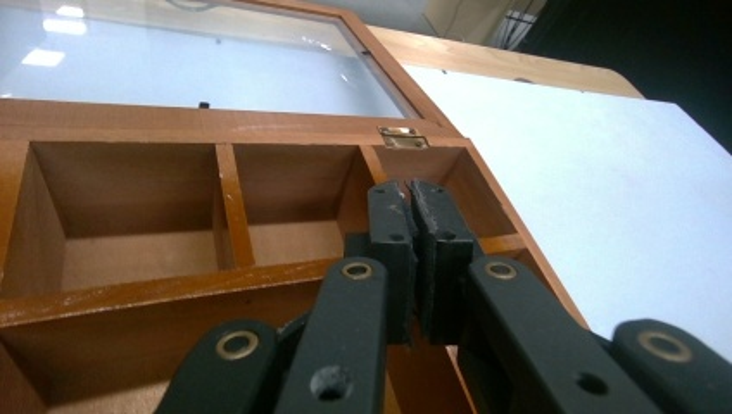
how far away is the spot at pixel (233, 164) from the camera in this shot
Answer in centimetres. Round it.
14 centimetres
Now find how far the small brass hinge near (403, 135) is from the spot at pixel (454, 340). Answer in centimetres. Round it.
12 centimetres
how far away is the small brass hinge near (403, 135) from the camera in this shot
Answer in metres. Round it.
0.19 metres
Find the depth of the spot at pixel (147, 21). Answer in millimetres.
241 millimetres
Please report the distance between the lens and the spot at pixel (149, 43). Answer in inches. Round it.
9 inches
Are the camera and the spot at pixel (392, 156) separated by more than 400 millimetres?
nope
